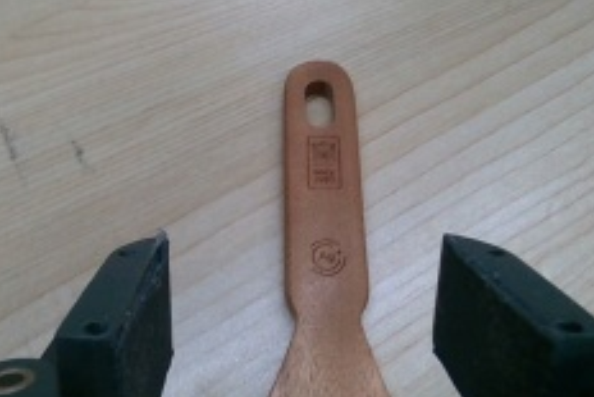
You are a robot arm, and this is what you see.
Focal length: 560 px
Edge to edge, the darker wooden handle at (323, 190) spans 2.4 cm.
